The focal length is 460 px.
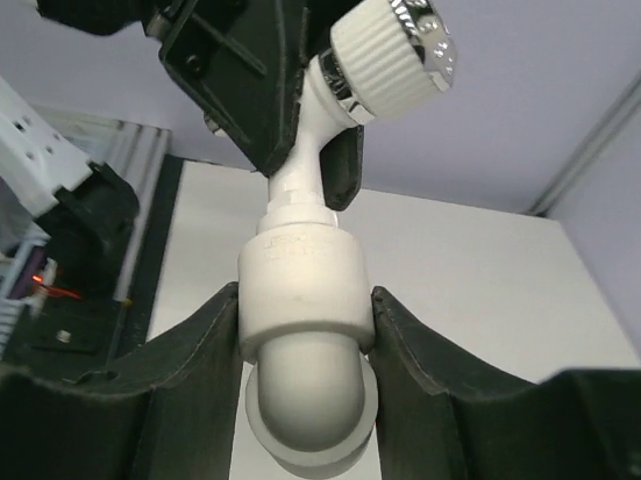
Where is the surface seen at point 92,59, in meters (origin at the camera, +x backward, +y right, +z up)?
(-0.648, -0.330, 0.260)

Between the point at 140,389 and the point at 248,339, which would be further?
the point at 248,339

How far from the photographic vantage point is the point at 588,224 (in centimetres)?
80.4

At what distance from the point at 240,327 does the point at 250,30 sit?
0.112m

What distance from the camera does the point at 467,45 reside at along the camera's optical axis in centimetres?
67.0

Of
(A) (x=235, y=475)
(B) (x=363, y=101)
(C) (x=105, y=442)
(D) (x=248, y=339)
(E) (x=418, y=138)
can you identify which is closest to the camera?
(C) (x=105, y=442)

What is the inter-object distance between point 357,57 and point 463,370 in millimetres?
97

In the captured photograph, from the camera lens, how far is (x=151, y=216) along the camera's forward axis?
0.618 metres

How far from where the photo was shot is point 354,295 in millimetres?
122

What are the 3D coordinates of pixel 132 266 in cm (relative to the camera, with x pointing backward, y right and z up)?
(-55.4, -23.1, -3.3)

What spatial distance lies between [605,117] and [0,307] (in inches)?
36.07

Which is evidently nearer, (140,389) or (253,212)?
(140,389)

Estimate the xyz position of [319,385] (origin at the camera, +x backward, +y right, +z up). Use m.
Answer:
(-0.108, 0.000, -0.035)

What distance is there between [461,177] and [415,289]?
30.5cm

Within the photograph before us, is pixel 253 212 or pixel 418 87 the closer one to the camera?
pixel 418 87

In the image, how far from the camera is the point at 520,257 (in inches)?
29.92

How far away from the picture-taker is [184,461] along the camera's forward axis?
79 millimetres

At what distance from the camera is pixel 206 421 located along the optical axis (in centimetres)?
9.4

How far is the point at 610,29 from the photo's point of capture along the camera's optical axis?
66.5cm

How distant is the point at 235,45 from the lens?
171 millimetres

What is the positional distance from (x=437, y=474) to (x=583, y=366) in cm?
68.0

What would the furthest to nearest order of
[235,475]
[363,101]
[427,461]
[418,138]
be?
1. [418,138]
2. [235,475]
3. [363,101]
4. [427,461]

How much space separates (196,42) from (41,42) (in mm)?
592
